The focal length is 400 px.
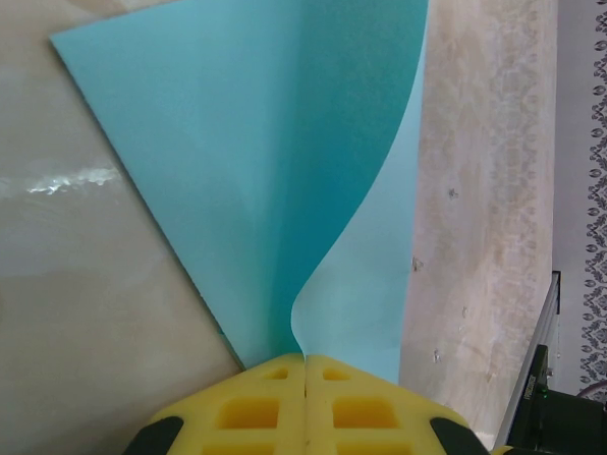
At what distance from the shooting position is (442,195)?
18.9 centimetres

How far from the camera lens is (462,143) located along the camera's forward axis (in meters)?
0.21

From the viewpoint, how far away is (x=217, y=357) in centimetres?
8.4

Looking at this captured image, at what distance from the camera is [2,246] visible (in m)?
0.05

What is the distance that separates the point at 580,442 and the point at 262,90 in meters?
0.45

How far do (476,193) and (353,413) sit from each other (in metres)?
0.20

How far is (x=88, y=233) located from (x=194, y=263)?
0.02 m

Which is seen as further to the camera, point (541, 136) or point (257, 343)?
point (541, 136)

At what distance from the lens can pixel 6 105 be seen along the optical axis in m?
0.05

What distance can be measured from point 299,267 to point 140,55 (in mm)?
55

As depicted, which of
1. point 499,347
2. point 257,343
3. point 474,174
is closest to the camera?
point 257,343

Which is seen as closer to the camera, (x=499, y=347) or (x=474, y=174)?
(x=474, y=174)

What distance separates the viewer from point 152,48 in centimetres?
6.7

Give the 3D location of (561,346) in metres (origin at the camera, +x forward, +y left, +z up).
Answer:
(0.687, -0.447, -0.206)

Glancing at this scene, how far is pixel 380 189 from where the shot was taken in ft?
0.42

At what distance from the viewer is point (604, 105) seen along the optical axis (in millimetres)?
573

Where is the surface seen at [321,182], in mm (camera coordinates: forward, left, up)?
(97, -4, 11)

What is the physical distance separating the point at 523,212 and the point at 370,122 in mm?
327

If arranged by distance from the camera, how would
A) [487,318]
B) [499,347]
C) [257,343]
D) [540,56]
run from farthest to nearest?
[540,56]
[499,347]
[487,318]
[257,343]

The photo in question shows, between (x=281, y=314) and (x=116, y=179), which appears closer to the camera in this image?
(x=116, y=179)

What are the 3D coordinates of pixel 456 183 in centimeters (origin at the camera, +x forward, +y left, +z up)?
(20.5, -7.8, 2.2)

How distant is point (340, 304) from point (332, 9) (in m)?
0.08

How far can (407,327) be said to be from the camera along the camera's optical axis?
163 mm
